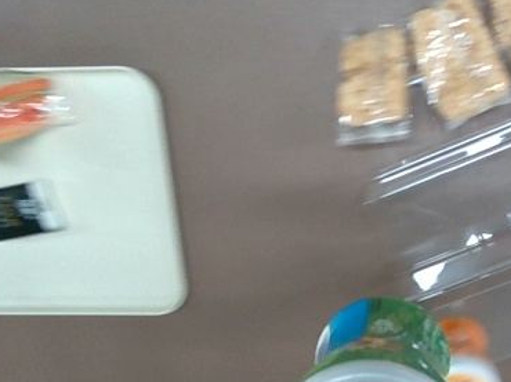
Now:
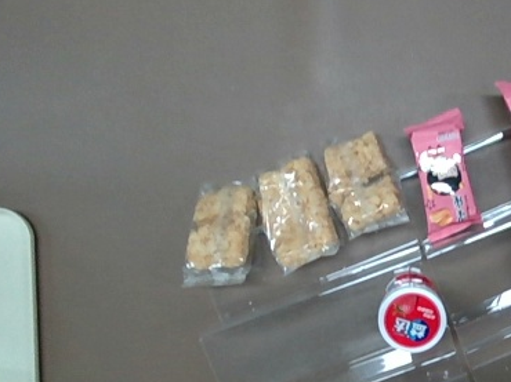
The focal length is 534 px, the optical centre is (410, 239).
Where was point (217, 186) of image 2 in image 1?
[361, 31]
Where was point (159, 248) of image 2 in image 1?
[297, 107]
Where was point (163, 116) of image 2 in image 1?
out of view
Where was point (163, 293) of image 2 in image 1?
[304, 156]
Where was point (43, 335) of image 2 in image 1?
[179, 207]
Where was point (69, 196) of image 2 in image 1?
[192, 50]
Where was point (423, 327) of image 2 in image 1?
out of view
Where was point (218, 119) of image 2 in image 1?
out of view
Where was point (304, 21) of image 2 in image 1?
out of view
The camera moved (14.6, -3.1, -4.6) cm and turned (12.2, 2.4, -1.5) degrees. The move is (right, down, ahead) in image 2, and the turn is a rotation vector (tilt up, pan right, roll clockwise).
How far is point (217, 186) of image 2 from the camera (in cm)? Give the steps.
Same point in image 1: (361, 31)
Lens distortion: small
Corrected for the turn = (361, 31) rotated by (-12.2, -2.4, 1.5) degrees = (345, 152)
Disparity in x = 345 - 217 = 128 px
Pixels from centre = 345 - 410 = -65 px
Depth = (focal length * move right - pixels from centre * move ahead) / disparity = (534 * 14.6 - (-65) * (-4.6)) / 128 = (7796.4 - 299) / 128 = 7497.4 / 128 = 58.6 cm
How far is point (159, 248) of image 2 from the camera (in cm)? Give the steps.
Same point in image 1: (297, 107)
Lens distortion: small
Corrected for the turn = (297, 107) rotated by (-12.2, -2.4, 1.5) degrees = (279, 220)
Disparity in x = 279 - 159 = 120 px
Pixels from centre = 279 - 410 = -131 px
Depth = (focal length * move right - pixels from centre * move ahead) / disparity = (534 * 14.6 - (-131) * (-4.6)) / 120 = (7796.4 - 602.6) / 120 = 7193.8 / 120 = 59.9 cm
